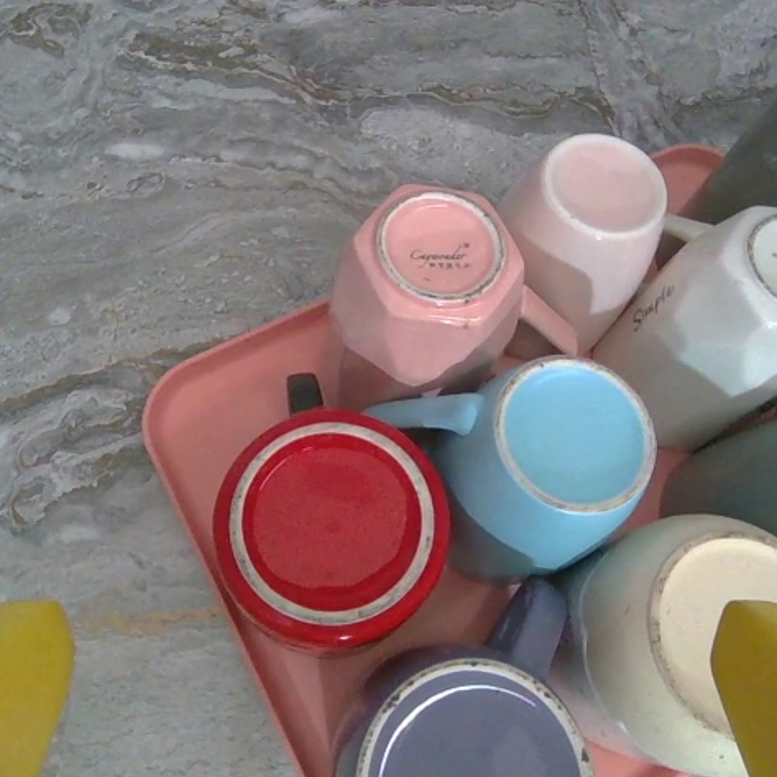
- The gripper is over the light blue mug located at <564, 452> and must go to the white faceted mug located at <753, 312>. Which way across the image should it move, right or left? Answer in JSON.
- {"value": "right"}
- Cutting the print down the middle and keeping only the right piece, would you still have most of the white faceted mug located at <753, 312>? Answer in JSON.
- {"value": "yes"}
- If you covered the half of the photo that doesn't show the part of the pink tray located at <202, 411>, which half would stay visible, left or right? Answer in JSON.
- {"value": "left"}
- Claim one: the red mug located at <331, 526> sits left of the purple mug located at <457, 731>. Claim two: the red mug located at <331, 526> sits right of the purple mug located at <457, 731>. Which claim is false, the first claim or the second claim? Answer in JSON.
- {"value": "the second claim"}
- After a quarter turn to the left, which edge would the pink tray located at <202, 411> be closer to, the bottom or top? Answer in JSON.
- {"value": "bottom"}
